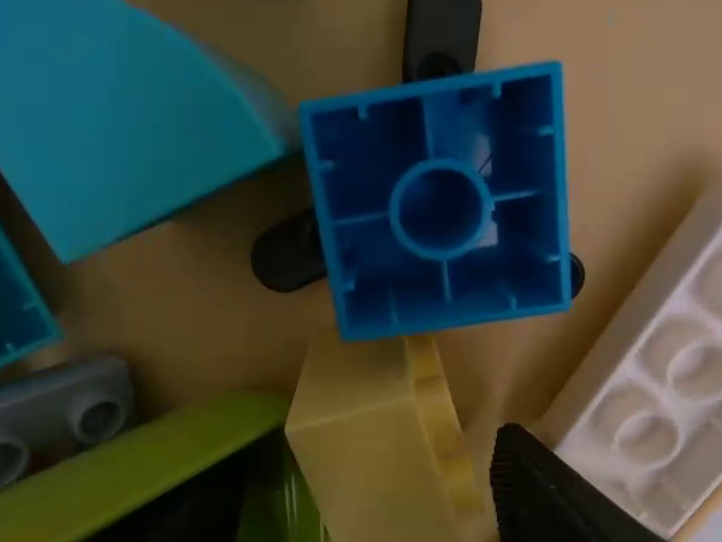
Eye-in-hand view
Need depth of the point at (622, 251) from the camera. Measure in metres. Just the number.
0.090
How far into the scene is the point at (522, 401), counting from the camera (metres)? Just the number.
0.100
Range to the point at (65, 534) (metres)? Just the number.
0.052
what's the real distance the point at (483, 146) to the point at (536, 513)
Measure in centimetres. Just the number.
5.7
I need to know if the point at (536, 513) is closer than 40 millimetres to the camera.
nope
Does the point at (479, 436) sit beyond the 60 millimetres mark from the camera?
yep
